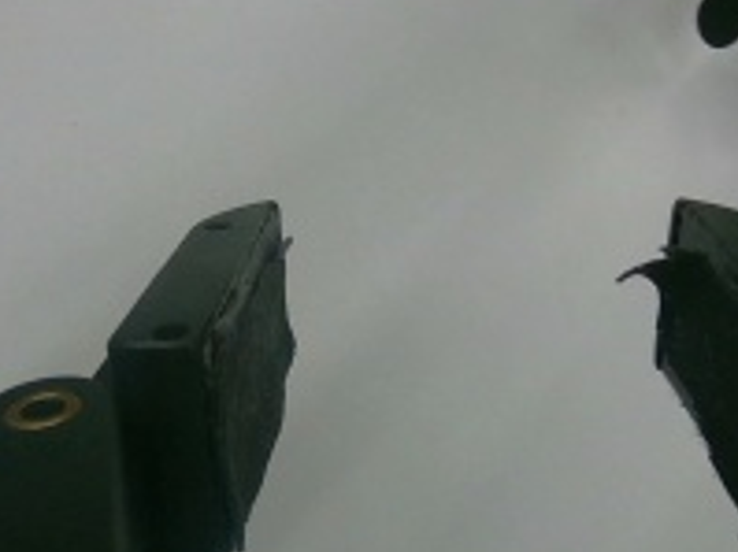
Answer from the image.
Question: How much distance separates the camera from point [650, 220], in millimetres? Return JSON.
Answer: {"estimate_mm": 214}

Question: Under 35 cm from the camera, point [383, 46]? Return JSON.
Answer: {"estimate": true}

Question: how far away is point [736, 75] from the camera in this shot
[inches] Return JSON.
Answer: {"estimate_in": 9.3}

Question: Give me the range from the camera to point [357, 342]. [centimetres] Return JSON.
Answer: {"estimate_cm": 19.3}

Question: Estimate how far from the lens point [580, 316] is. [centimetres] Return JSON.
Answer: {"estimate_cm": 20.1}

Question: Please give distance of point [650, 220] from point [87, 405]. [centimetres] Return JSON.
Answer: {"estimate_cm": 17.4}

